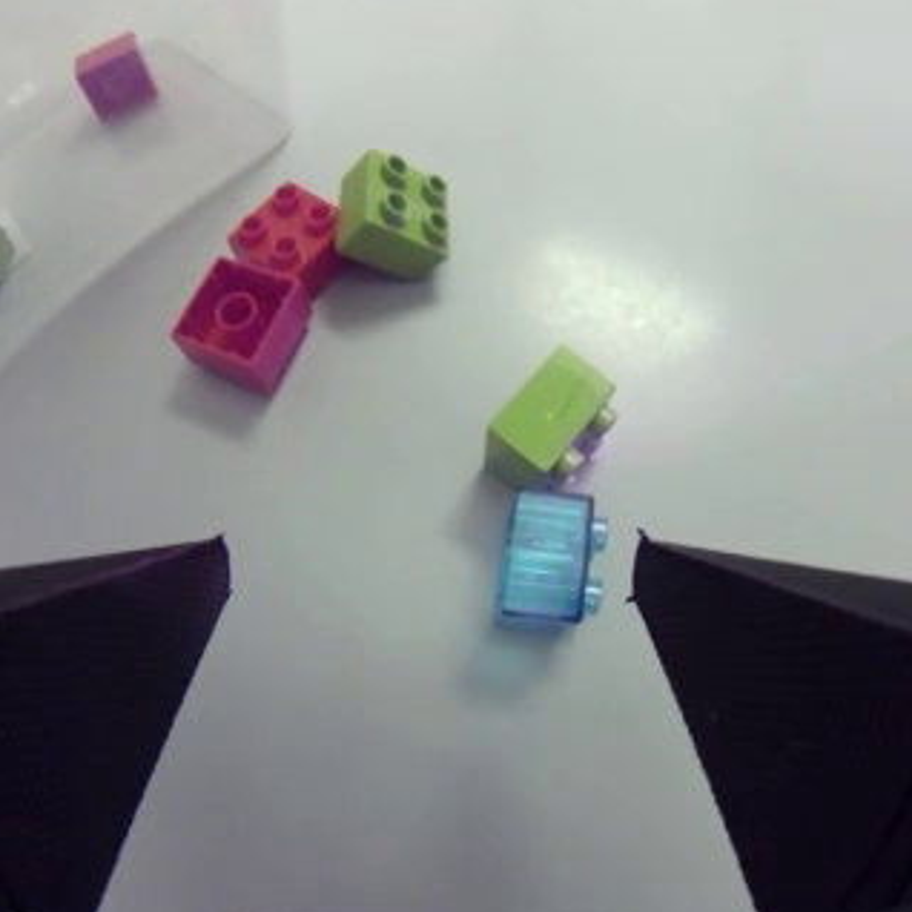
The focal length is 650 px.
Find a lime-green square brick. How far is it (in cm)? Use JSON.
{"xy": [394, 196], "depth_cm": 19.3}
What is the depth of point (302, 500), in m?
0.188
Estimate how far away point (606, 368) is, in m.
0.201
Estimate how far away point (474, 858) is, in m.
0.142
